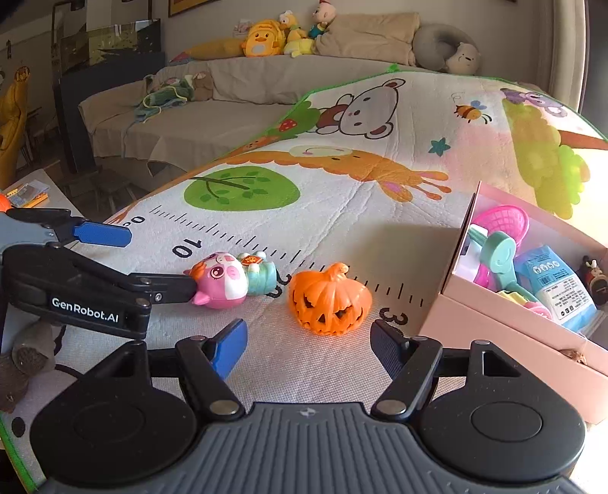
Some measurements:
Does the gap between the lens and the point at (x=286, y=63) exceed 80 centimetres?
Yes.
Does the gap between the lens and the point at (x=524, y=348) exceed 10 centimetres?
Yes.
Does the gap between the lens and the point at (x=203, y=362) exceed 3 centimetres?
Yes.
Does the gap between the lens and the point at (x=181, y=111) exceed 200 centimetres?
No.
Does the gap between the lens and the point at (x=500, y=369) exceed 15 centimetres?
No.
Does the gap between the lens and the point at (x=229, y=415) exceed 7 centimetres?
No.
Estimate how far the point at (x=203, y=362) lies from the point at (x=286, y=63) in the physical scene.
148.3 centimetres.
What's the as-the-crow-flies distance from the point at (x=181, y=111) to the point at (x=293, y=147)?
107.9 centimetres.
